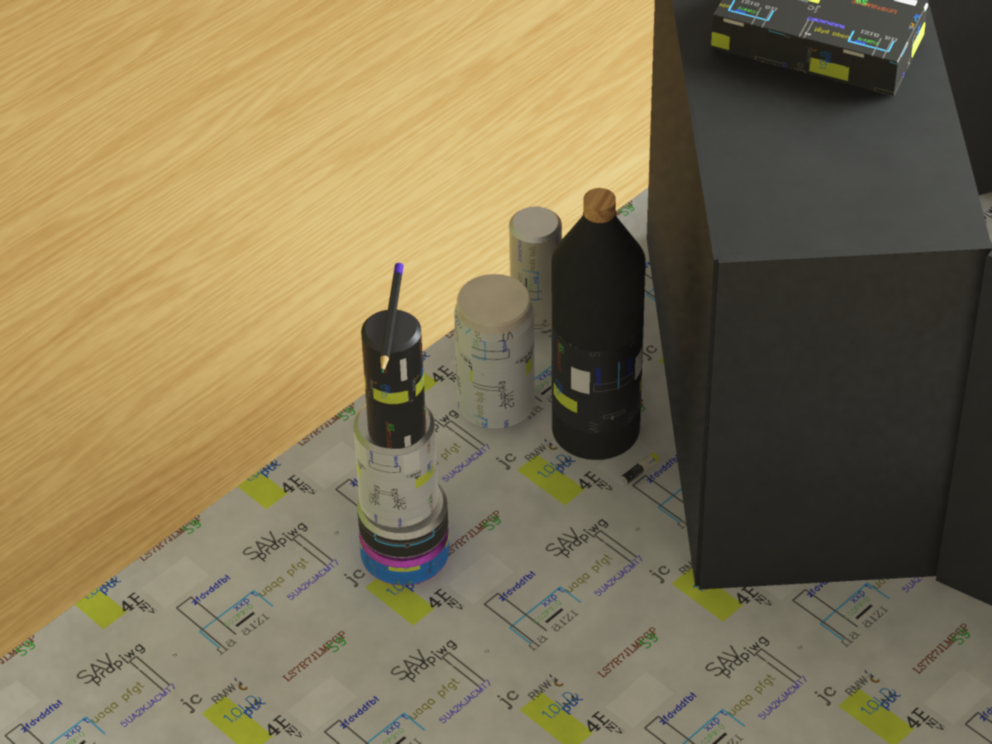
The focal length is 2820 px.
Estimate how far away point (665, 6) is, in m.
2.639
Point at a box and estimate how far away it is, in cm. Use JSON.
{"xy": [826, 37], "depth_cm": 247.9}
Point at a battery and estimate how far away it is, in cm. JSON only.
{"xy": [639, 468], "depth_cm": 275.2}
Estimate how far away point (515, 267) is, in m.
2.835
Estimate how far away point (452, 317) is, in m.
4.091
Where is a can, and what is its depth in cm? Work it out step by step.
Position in the image: (396, 383)
Edges: (365, 380), (423, 377)
Apparent size = √((423 − 365)² + (380 − 377)²) = 58 px
Real size ≈ 5.2 cm
Depth = focal length × real size ÷ apparent size = 2820 × 5.2 ÷ 58 = 252.8 cm
